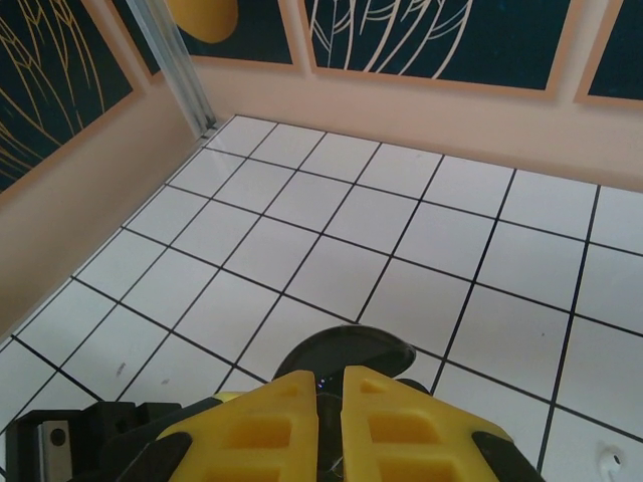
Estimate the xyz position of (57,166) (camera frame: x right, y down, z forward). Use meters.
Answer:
(-0.391, -0.117, 0.583)

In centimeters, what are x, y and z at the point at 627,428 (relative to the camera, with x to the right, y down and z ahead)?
(26.1, 15.6, 33.5)

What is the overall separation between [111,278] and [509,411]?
0.512 metres

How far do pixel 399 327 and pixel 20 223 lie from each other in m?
0.541

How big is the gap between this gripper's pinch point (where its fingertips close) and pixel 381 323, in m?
0.352

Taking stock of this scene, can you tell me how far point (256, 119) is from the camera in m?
0.731

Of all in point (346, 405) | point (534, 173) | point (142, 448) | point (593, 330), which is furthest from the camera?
point (534, 173)

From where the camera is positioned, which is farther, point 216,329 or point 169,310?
point 169,310

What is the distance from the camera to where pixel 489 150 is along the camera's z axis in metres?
0.550

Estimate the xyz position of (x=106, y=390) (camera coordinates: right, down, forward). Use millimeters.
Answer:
(-241, 163, 443)

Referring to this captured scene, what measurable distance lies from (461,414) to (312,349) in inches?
2.11

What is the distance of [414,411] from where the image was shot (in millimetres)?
70

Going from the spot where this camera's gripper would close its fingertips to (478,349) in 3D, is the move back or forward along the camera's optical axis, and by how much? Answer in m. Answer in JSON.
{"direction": "forward", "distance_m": 0.306}

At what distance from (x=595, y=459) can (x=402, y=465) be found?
373mm

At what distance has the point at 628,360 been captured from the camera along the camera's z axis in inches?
14.45

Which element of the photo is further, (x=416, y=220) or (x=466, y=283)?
(x=416, y=220)

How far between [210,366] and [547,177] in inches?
19.11

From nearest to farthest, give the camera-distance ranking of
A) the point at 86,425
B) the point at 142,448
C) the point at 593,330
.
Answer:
1. the point at 142,448
2. the point at 86,425
3. the point at 593,330

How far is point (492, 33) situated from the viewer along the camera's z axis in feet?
1.442

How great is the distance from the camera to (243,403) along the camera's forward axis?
7.3 centimetres

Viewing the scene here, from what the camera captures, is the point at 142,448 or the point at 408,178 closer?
the point at 142,448

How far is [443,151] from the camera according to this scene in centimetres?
59.0

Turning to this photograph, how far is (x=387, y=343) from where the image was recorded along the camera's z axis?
11.3cm

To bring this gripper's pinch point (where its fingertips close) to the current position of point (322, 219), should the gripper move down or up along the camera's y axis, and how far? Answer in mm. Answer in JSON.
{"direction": "up", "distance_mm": 70}

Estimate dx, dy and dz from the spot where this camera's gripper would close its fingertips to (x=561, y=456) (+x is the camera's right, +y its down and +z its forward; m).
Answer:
(0.200, 0.143, 0.237)

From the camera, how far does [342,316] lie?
449 mm

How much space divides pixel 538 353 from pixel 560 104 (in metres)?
0.290
